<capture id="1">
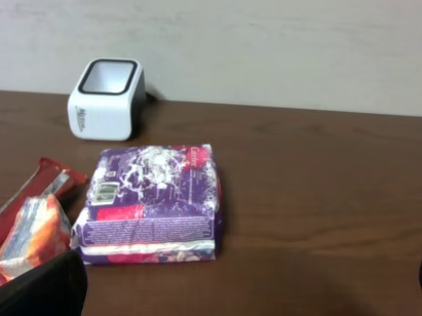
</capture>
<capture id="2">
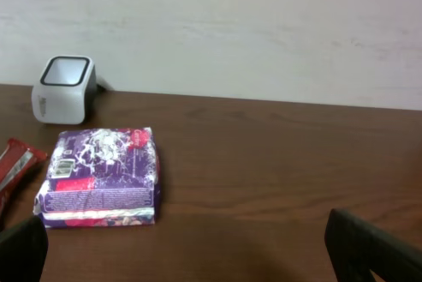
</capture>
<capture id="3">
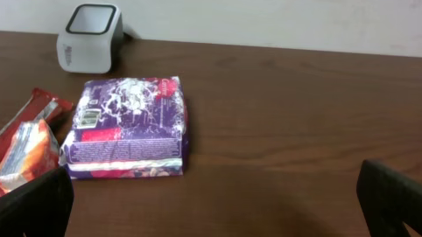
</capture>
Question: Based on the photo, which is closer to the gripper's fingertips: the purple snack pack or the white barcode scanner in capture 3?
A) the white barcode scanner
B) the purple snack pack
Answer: B) the purple snack pack

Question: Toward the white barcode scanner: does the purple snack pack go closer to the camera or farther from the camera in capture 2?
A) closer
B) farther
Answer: B) farther

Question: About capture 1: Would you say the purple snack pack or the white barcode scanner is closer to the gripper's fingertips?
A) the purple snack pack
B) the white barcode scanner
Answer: A) the purple snack pack

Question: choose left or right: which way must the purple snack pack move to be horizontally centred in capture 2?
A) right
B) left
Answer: A) right

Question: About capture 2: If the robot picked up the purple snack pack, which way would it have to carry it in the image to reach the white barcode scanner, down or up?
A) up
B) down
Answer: A) up

